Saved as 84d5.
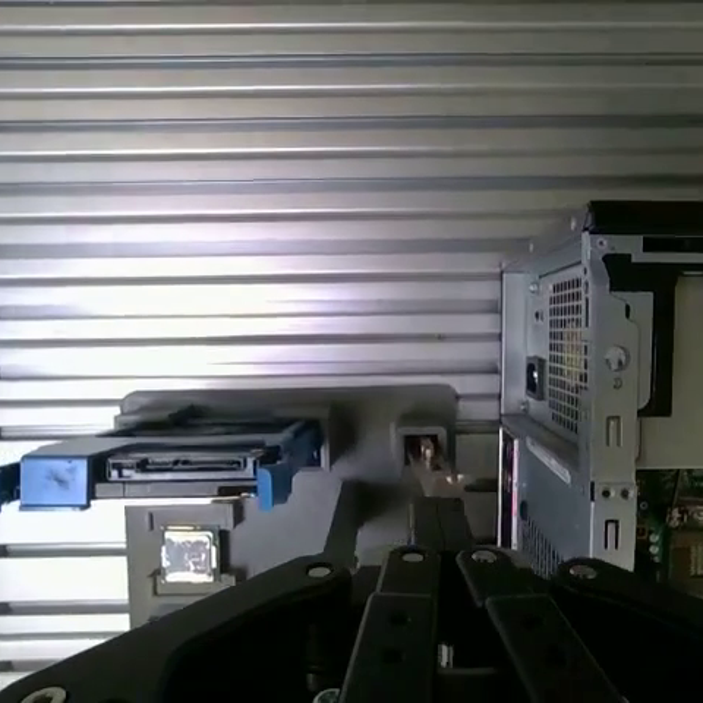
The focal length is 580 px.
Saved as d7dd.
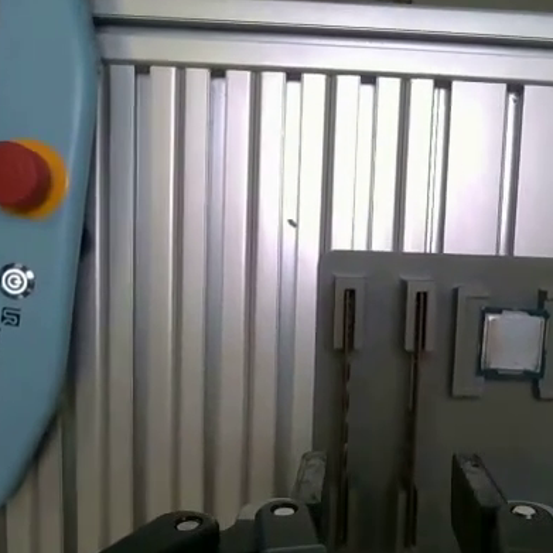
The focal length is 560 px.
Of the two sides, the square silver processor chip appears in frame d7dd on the right.
